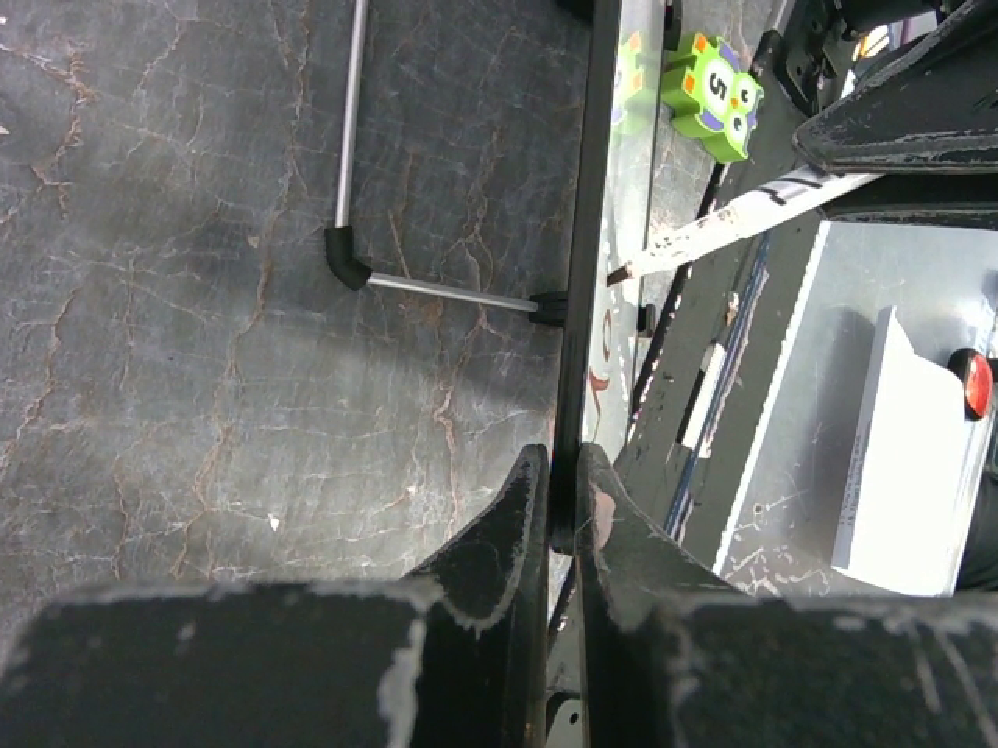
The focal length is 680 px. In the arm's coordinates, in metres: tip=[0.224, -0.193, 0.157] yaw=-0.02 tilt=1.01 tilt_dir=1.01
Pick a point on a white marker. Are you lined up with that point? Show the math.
White marker: at (806, 187)
Where the gripper would land if it went straight down: (323, 403)
Error right in the image: about 0.052 m
Error up in the image: about 0.061 m
Image right, in the arm's axes = (cos(yaw), sin(yaw)) = (cos(-0.02), sin(-0.02)) = (1.000, -0.020)
Image up, in the arm's axes = (-sin(yaw), cos(yaw)) = (0.020, 1.000)
Move = error right * image right + error up * image up = 0.052 * (1.000, -0.020) + 0.061 * (0.020, 1.000) = (0.053, 0.060) m
Goal = tip + move = (0.224, -0.193) + (0.053, 0.060) = (0.277, -0.133) m
Length of the move = sqrt(0.053^2 + 0.060^2) = 0.080 m
Lined up (within 0.02 m)? 0.080 >= 0.02, so no
